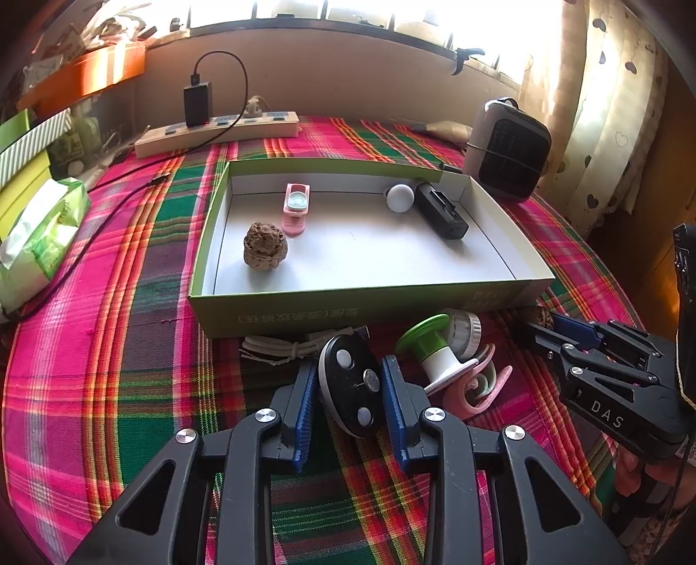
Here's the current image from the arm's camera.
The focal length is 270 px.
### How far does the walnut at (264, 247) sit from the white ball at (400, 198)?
130 millimetres

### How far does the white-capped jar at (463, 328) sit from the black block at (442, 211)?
121 millimetres

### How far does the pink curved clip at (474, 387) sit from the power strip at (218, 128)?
401 millimetres

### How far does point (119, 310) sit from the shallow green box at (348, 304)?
146 millimetres

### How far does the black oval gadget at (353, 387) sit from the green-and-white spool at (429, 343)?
43 millimetres

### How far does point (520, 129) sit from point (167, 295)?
391 millimetres

